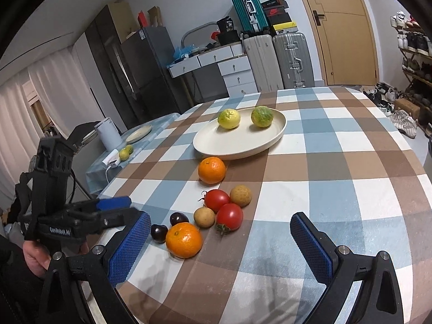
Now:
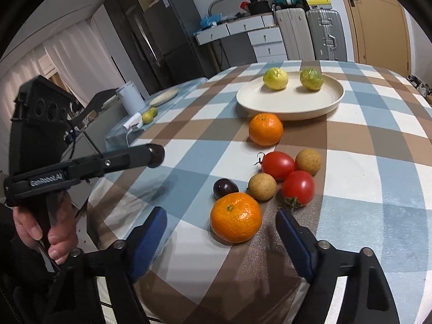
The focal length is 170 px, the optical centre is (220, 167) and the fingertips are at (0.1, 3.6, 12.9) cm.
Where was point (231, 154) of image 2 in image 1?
[187, 192]
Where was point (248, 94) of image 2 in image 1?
[203, 137]
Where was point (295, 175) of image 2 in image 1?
[225, 207]
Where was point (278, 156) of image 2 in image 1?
[216, 193]
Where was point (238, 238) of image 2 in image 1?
[184, 254]
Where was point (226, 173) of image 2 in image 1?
[181, 207]
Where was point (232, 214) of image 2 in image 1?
[177, 237]
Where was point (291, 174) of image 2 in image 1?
[223, 207]
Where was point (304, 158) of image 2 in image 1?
[234, 193]
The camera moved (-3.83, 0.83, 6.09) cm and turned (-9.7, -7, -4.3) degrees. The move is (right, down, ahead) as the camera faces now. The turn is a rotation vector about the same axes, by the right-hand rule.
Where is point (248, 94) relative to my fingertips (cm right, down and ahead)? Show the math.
Match in image 1: (203, 137)
Lens distortion: too large to triangulate
Estimated depth ≈ 31.3 cm
Right of the camera ≈ 5.5 cm
Down from the camera ≈ -14.4 cm
From the fingertips = (right, down, depth) − fingertips = (5.5, -14.4, 31.3) − (0.1, 3.6, 12.9) = (5.4, -18.0, 18.4) cm
Is that point where the fingertips would close? no
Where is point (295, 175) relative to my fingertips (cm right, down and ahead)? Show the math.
Match in image 1: (225, 207)
Lens distortion: too large to triangulate
Estimated depth ≈ 13.6 cm
Right of the camera ≈ 6.5 cm
Down from the camera ≈ 0.7 cm
From the fingertips = (right, down, depth) − fingertips = (6.5, 0.7, 13.6) − (0.1, 3.6, 12.9) = (6.4, -2.9, 0.7) cm
Is that point where the fingertips would close? no
